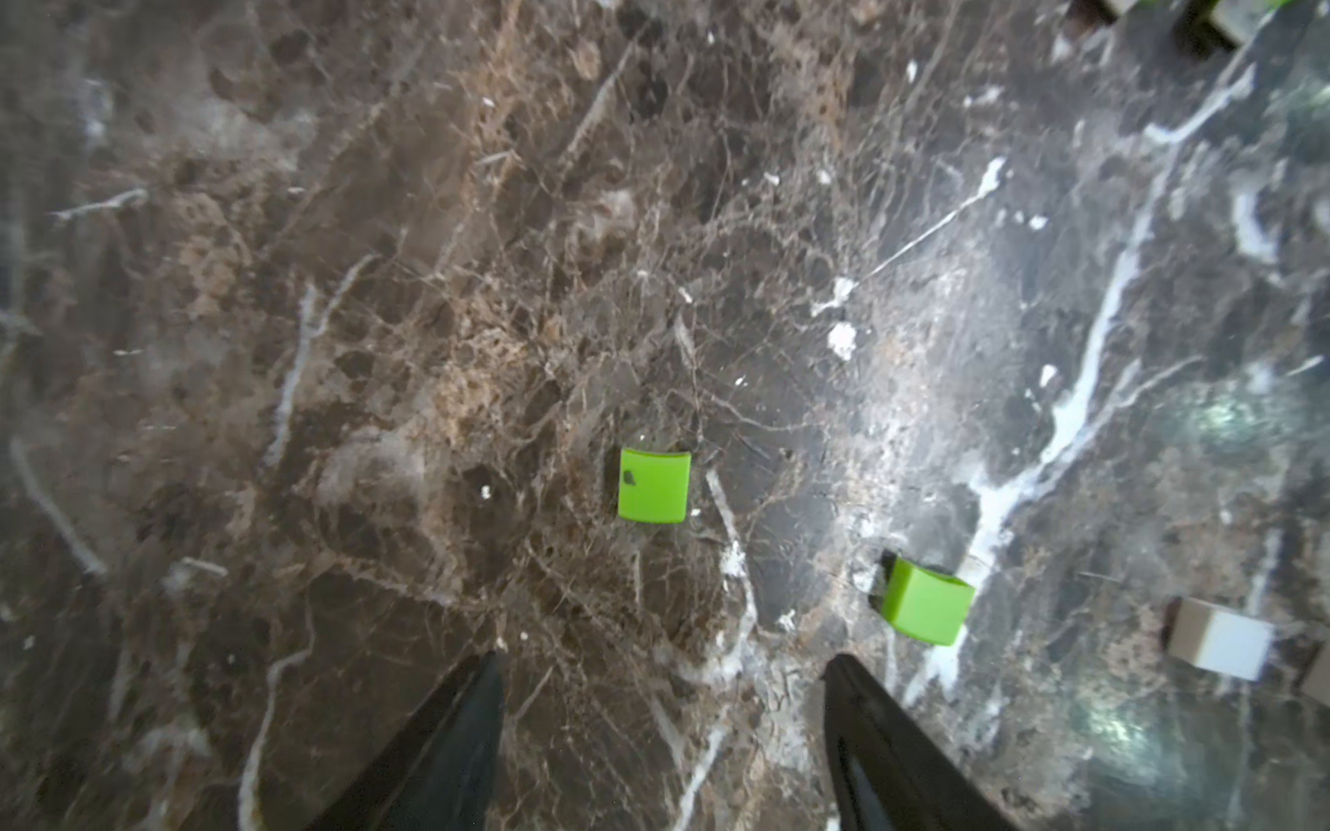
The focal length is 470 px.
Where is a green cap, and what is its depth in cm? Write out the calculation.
Pixel: (653, 474)
Endpoints: (619, 484), (688, 489)
Apparent span = sqrt((688 - 619)^2 + (489 - 484)^2) = 69 px
Physical span ≈ 1.8 cm
Depth = focal length * physical span / apparent span = 470 * 1.8 / 69 = 12.3 cm
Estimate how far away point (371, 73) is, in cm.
12.2
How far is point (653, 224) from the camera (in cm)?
12.5
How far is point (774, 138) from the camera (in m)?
0.124
